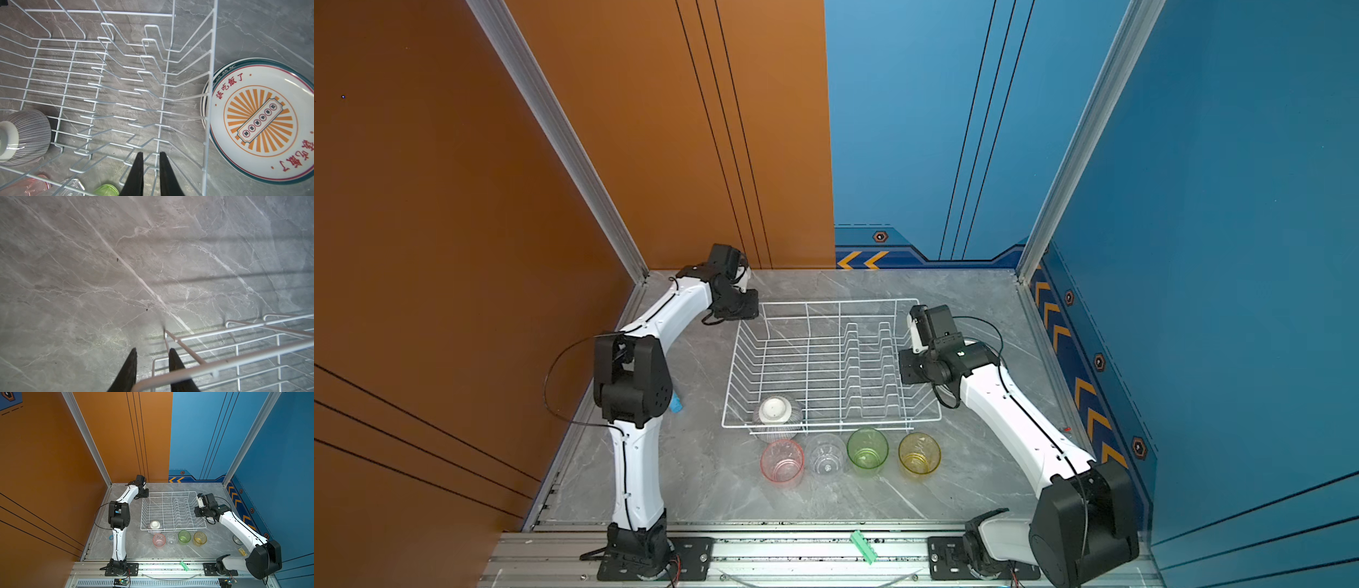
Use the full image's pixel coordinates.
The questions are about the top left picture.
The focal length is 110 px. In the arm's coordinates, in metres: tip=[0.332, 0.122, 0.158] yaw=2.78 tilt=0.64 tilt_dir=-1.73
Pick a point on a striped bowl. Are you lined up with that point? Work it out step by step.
Striped bowl: pixel (29, 132)
Where the gripper would land if lowered straight down: (162, 130)
Gap right in the picture ≈ -0.261 m
Gap up in the picture ≈ 0.000 m
Picture right, in the arm's axes = (cos(yaw), sin(yaw)) = (cos(2.78), sin(2.78)) = (-0.935, 0.354)
Picture up, in the arm's axes = (-sin(yaw), cos(yaw)) = (-0.354, -0.935)
Move = gap right × picture right + gap up × picture up = -0.261 × (-0.935, 0.354) + 0.000 × (-0.354, -0.935) = (0.244, -0.092) m
New position = tip + move = (0.332, 0.122) + (0.244, -0.092) = (0.576, 0.030) m
Distance to move = √(0.244² + (-0.092)²) = 0.261 m
Lined up (within 0.02 m)? 0.261 ≥ 0.02, so no
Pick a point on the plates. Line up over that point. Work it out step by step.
Plates: pixel (254, 118)
Where the gripper would land if lowered straight down: (162, 130)
Gap right in the picture ≈ 0.162 m
Gap up in the picture ≈ 0.027 m
Picture right, in the arm's axes = (cos(yaw), sin(yaw)) = (cos(2.78), sin(2.78)) = (-0.935, 0.354)
Picture up, in the arm's axes = (-sin(yaw), cos(yaw)) = (-0.354, -0.935)
Move = gap right × picture right + gap up × picture up = 0.162 × (-0.935, 0.354) + 0.027 × (-0.354, -0.935) = (-0.161, 0.032) m
New position = tip + move = (0.332, 0.122) + (-0.161, 0.032) = (0.171, 0.154) m
Distance to move = √((-0.161)² + 0.032²) = 0.164 m
Lined up already (within 0.02 m)? 0.164 ≥ 0.02, so no
